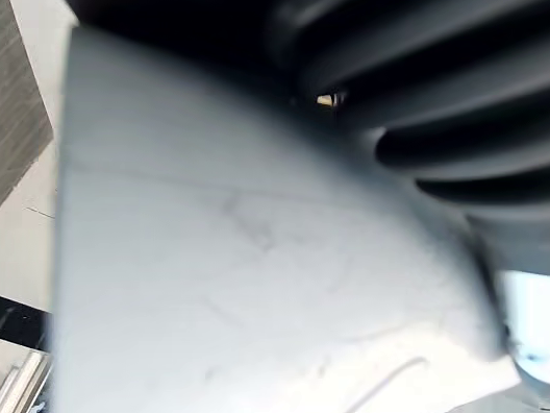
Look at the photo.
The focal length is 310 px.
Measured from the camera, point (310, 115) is 7.2 cm away.
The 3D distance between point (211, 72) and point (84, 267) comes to 4.3 cm.
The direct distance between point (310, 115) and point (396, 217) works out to 3.2 cm.
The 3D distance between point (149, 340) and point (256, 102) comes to 5.1 cm.
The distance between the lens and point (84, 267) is 5.4 cm.
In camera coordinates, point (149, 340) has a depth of 5.9 cm.
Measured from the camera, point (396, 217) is 7.7 cm away.
